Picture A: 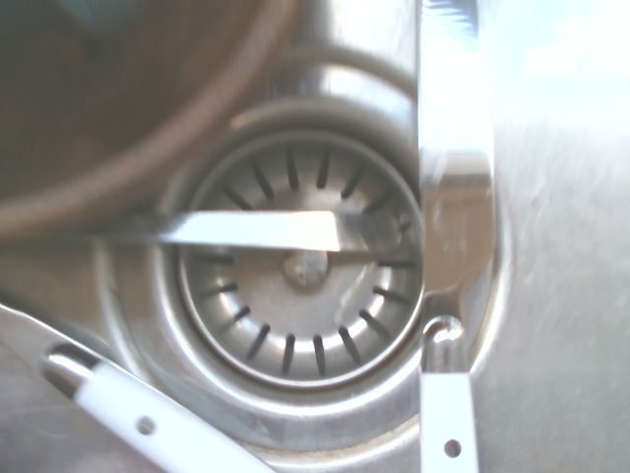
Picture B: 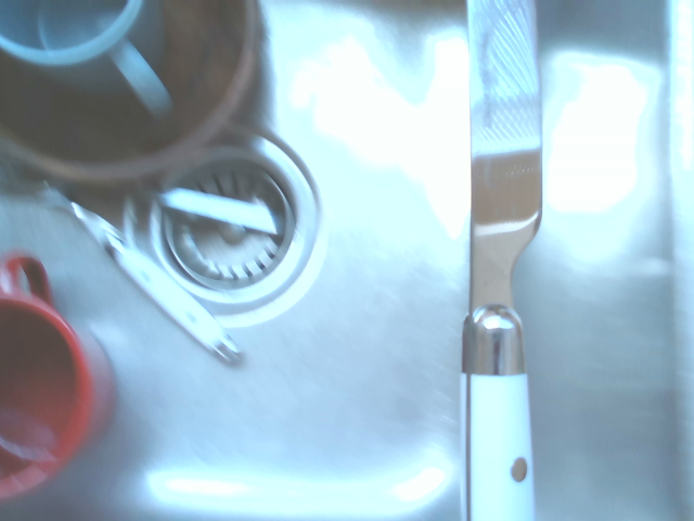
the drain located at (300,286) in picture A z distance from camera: 20.0 centimeters
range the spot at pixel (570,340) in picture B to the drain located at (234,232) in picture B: 21.4 centimeters
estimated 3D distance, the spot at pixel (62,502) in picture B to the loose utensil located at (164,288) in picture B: 13.7 centimeters
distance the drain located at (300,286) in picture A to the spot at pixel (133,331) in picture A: 5.6 centimeters
